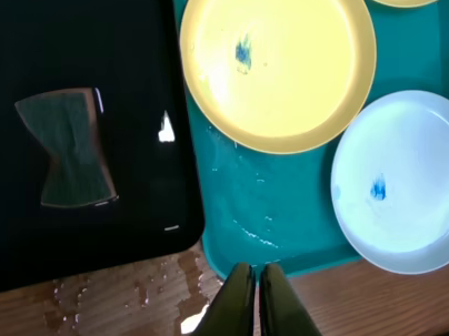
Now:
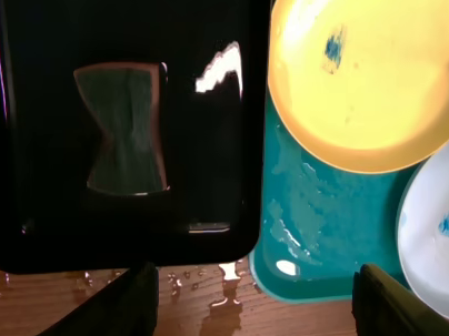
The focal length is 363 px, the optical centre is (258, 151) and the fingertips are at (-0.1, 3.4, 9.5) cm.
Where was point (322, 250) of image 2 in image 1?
[273, 232]
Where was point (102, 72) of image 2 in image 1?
[40, 99]
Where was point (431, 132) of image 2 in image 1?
[342, 110]
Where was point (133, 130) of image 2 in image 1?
[76, 146]
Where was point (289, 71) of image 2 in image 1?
[208, 77]
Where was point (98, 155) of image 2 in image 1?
[48, 174]
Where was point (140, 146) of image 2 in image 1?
[85, 160]
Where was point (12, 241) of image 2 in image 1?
out of view
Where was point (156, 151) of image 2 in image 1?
[100, 162]
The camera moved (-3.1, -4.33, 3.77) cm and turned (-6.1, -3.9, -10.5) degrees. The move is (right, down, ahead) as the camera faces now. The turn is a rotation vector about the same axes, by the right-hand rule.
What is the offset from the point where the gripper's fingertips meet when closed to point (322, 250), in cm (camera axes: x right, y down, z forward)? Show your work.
In image 1: (273, 232)
Lens distortion: small
With the camera's turn undone = (273, 232) rotated by (6.1, 3.9, 10.5) degrees = (286, 196)
Shift in y = 196 − 250 = -54 px
Pixels from centre = 196 − 151 = 45 px
Depth = (focal length × move down − pixels from centre × move ahead) ÷ shift = (363 × (-4.33) − 45 × 3.77) ÷ (-54) = (-1571.79 − 169.65) ÷ (-54) = -1741.44 ÷ (-54) = 32.2 cm
Right of the camera = (x − centre x) × depth ÷ focal length = (322 − 258) × 32.2 ÷ 363 = 5.7 cm
Down from the camera = (y − centre y) × depth ÷ focal length = (250 − 151) × 32.2 ÷ 363 = 8.8 cm
Offset = (right, down, depth) − fingertips = (5.7, 8.8, 32.2) − (-0.1, 3.4, 9.5) = (5.8, 5.4, 22.7) cm
If I closed now, would that point be between the fingertips? no
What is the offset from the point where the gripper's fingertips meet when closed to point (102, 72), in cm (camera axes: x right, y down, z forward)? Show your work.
In image 1: (40, 99)
Lens distortion: small
With the camera's turn undone = (40, 99) rotated by (6.1, 3.9, 10.5) degrees = (83, 25)
Shift in y = 25 − 72 = -47 px
Pixels from centre = 25 − 151 = -126 px
Depth = (focal length × move down − pixels from centre × move ahead) ÷ shift = (363 × (-4.33) − (-126) × 3.77) ÷ (-47) = (-1571.79 − (-475.02)) ÷ (-47) = -1096.77 ÷ (-47) = 23.3 cm
Right of the camera = (x − centre x) × depth ÷ focal length = (102 − 258) × 23.3 ÷ 363 = -10.0 cm
Down from the camera = (y − centre y) × depth ÷ focal length = (72 − 151) × 23.3 ÷ 363 = -5.1 cm
Offset = (right, down, depth) − fingertips = (-10.0, -5.1, 23.3) − (-0.1, 3.4, 9.5) = (-9.9, -8.5, 13.8) cm
If I closed now, would that point be between the fingertips? no
